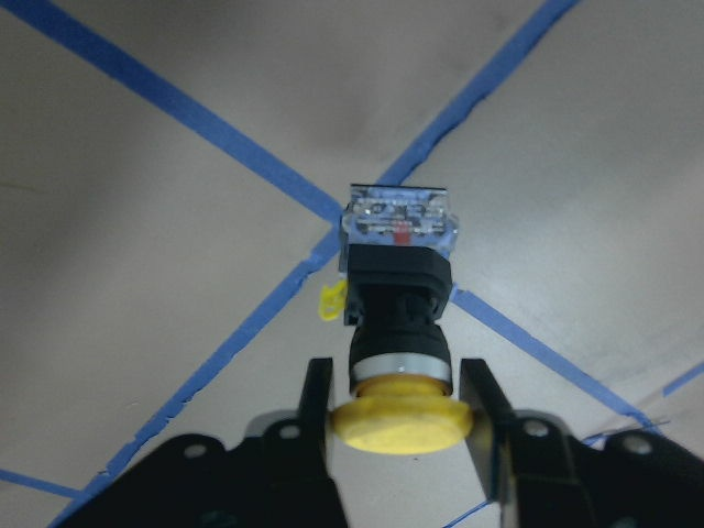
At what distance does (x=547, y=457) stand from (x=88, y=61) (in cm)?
17.5

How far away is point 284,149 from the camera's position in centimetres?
19.4

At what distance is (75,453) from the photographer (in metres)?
0.28

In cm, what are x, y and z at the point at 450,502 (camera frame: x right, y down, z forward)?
(6.5, 17.3, 37.1)

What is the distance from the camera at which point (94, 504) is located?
0.09 m

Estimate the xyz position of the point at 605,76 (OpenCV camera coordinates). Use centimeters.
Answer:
(9.3, -7.1, 19.5)

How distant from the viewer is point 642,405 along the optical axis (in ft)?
1.09

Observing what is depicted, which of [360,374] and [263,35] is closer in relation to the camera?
[360,374]

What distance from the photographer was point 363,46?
17.6 centimetres

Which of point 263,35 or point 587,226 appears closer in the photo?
point 263,35

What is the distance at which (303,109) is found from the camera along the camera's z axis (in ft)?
0.61

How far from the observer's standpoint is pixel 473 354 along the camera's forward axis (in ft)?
0.92

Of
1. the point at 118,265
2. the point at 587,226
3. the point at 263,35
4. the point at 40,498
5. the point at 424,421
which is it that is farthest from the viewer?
the point at 40,498

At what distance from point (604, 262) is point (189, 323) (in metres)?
0.20

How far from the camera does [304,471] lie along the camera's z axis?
94mm

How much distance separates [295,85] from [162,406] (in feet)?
0.59

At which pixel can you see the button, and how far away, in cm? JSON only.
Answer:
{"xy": [398, 320], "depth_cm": 14.4}

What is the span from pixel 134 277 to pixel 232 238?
0.05 metres
